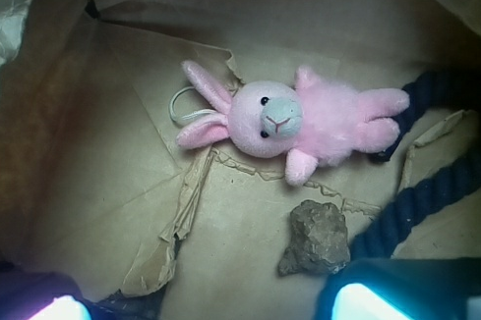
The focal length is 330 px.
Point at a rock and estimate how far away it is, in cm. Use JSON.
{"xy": [318, 250], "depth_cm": 14.2}
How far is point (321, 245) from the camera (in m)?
0.143
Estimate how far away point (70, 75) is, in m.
0.186
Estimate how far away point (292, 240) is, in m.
0.160
